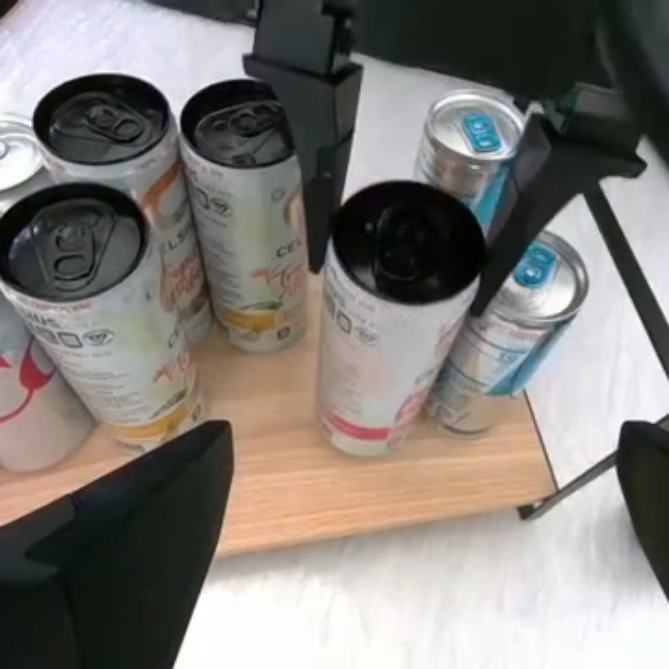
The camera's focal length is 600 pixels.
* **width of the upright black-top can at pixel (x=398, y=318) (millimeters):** 53
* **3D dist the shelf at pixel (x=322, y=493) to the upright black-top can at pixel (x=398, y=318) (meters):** 0.160
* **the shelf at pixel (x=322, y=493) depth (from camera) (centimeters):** 33.3
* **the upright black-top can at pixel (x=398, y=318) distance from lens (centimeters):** 20.8
